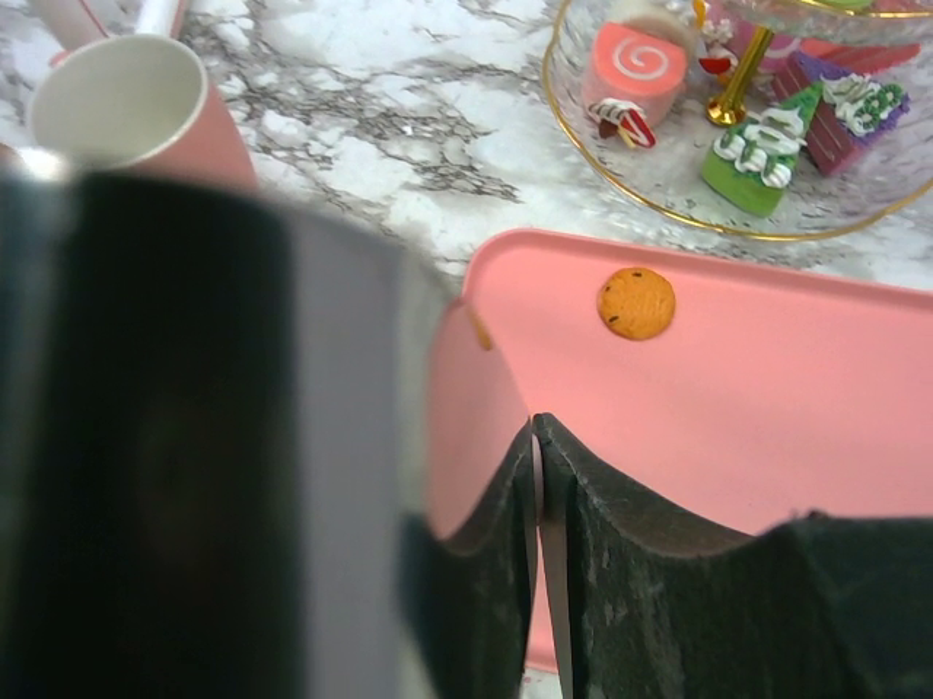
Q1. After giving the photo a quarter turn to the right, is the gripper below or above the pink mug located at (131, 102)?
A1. Below.

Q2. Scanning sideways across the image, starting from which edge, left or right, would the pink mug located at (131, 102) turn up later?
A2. Right.

